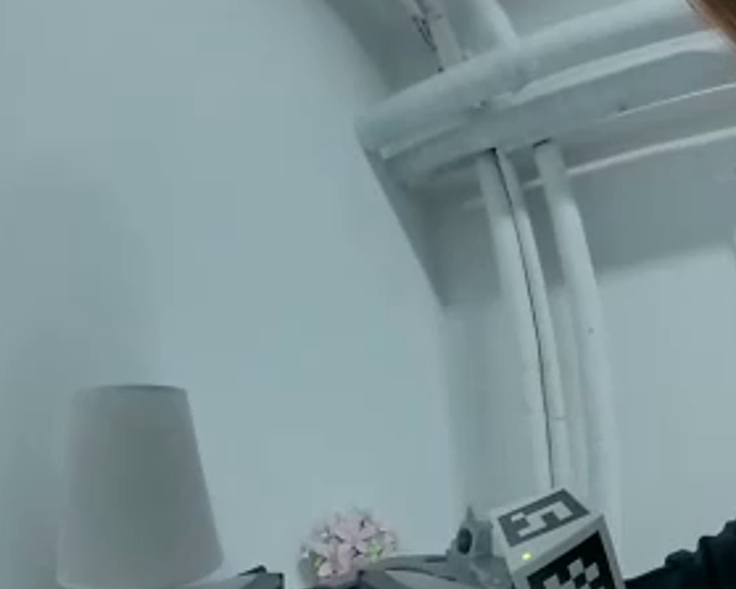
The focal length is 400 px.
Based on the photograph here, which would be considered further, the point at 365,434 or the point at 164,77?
the point at 365,434

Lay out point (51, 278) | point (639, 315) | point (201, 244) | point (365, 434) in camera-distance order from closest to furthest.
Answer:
1. point (51, 278)
2. point (201, 244)
3. point (365, 434)
4. point (639, 315)

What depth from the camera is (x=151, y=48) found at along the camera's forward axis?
2.058ft

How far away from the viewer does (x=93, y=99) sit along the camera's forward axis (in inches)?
19.84

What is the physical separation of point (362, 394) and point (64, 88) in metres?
0.803

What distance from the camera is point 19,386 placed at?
322 mm

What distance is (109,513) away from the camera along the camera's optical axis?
248mm

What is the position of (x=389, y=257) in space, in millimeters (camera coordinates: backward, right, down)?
(-1222, 63, -112)

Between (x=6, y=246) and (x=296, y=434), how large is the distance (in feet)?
1.743

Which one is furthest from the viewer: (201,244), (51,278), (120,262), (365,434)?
(365,434)

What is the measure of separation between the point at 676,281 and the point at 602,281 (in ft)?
0.778

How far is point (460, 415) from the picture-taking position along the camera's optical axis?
1371mm

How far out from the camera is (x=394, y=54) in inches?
68.55

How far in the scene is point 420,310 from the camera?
4.356 ft

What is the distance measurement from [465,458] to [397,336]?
0.565 m

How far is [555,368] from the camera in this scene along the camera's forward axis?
1099 millimetres

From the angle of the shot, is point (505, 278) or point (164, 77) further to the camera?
point (505, 278)

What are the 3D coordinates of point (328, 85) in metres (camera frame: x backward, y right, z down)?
(-1.192, -0.108, -0.637)

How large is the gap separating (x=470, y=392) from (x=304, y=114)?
1.032m

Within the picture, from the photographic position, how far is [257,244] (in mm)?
730

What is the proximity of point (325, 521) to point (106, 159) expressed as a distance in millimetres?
713

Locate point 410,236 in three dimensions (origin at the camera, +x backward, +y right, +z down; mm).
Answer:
(-1406, 145, -201)

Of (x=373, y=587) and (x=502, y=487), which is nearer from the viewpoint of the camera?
(x=373, y=587)
